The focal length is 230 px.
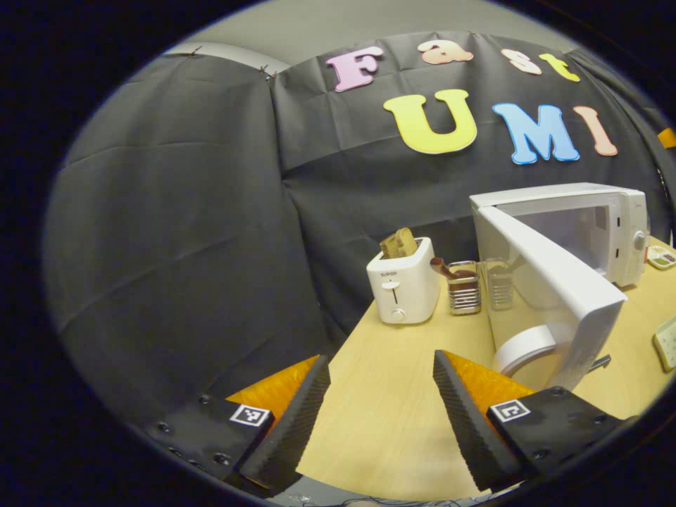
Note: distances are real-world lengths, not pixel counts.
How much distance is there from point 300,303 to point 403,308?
0.484m

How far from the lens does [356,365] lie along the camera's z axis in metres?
0.406

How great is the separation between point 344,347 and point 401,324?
0.151 meters

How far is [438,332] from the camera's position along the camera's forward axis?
0.429 metres

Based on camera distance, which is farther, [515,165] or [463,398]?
[515,165]

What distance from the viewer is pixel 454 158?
668 millimetres

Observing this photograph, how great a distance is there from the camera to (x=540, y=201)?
0.921 feet

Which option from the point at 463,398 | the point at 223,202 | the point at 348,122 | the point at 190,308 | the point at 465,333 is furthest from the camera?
the point at 348,122

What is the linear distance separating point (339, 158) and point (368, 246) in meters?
0.414

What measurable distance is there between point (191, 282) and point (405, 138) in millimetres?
900

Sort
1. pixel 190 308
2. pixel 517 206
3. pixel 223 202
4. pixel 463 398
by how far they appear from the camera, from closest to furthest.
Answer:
pixel 463 398 < pixel 517 206 < pixel 190 308 < pixel 223 202

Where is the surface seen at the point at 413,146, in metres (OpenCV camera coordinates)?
(0.263, -0.456, 0.710)

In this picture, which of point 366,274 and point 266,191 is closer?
point 266,191

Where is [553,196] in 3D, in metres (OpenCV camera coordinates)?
(0.398, -0.129, 0.263)

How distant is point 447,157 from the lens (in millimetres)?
676

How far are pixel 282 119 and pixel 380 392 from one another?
1.144 metres

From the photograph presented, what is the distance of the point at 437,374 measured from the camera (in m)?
0.114

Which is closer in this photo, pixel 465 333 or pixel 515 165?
pixel 465 333

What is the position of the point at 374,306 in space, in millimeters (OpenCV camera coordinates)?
(105, 177, 634)

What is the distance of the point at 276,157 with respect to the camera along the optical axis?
0.833 m

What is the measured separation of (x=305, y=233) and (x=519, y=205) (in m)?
0.764

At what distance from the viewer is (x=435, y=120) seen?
0.662 m

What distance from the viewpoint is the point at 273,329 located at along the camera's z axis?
738mm
